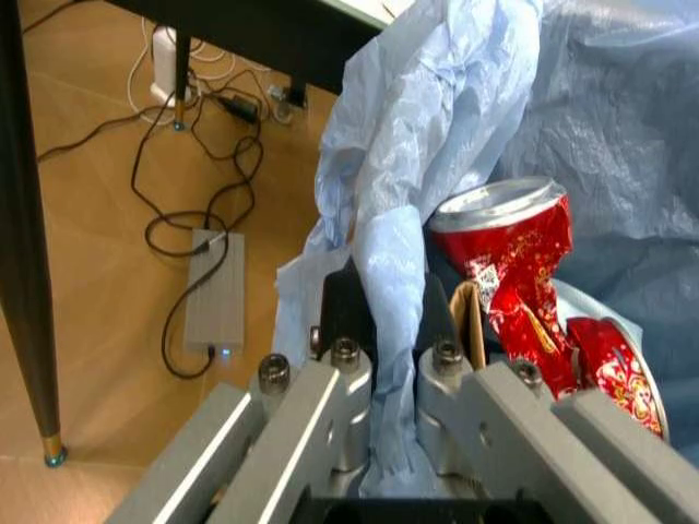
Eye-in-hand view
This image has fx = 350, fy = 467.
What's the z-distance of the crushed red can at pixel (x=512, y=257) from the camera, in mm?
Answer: 140
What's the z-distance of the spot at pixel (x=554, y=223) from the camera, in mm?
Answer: 136
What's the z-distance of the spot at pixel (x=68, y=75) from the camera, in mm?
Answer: 1053
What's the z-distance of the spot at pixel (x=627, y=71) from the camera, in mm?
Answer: 151
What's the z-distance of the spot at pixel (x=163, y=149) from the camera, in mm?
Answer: 1058
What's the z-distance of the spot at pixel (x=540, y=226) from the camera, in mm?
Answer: 136
